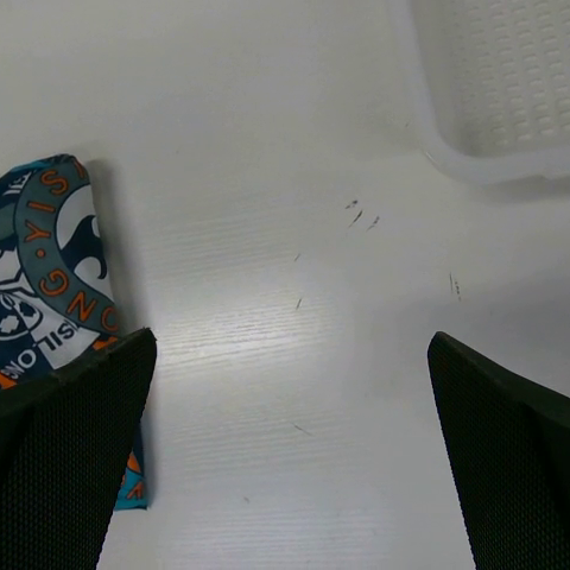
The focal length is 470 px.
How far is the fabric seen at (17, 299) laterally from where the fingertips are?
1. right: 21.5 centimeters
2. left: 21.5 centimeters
2
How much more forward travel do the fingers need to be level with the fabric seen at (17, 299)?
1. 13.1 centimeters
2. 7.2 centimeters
1
